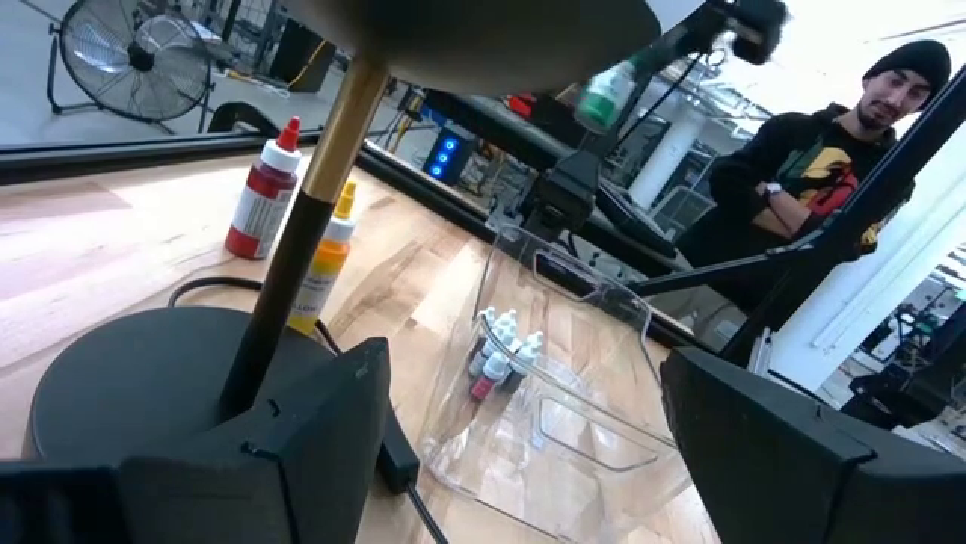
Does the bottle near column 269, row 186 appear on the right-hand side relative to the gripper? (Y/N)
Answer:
N.
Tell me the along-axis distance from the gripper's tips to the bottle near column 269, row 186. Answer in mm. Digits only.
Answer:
298
